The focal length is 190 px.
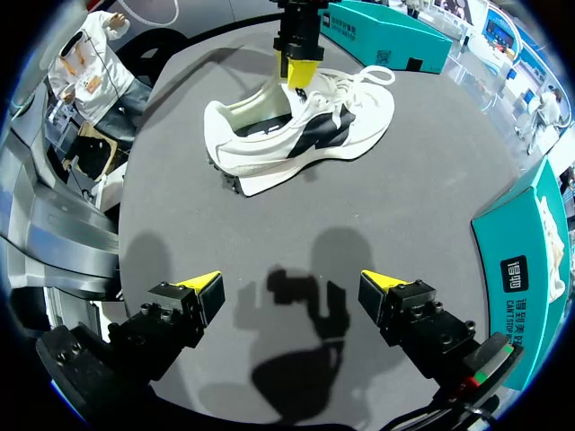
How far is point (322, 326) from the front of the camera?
0.625 feet

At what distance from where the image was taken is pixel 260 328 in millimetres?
195

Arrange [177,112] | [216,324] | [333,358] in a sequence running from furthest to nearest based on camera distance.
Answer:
[177,112]
[216,324]
[333,358]

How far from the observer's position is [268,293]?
21.1 centimetres

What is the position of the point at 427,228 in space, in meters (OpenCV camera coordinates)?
(0.190, 0.031, 0.216)

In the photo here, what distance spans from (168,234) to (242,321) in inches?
6.69

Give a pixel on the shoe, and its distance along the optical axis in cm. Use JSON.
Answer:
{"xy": [296, 135], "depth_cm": 19.2}

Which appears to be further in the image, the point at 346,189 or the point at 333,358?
the point at 346,189

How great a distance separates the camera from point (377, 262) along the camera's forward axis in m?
0.21

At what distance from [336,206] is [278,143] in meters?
0.11

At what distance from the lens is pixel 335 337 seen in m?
0.18

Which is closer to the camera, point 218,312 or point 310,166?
point 218,312

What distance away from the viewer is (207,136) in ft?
0.58

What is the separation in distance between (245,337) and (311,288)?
0.10 meters

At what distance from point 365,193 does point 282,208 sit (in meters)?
0.11

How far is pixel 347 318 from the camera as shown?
7.52 inches

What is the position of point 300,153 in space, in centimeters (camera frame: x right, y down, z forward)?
(1.1, -6.4, 22.0)

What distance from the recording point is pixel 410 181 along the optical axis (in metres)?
0.24
